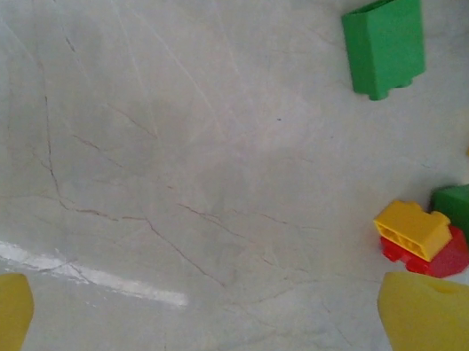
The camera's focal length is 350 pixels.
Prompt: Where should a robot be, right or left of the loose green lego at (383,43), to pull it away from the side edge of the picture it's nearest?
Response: left

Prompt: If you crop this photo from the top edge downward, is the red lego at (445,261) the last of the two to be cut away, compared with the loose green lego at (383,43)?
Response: yes

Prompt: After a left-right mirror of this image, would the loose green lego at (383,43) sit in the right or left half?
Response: left

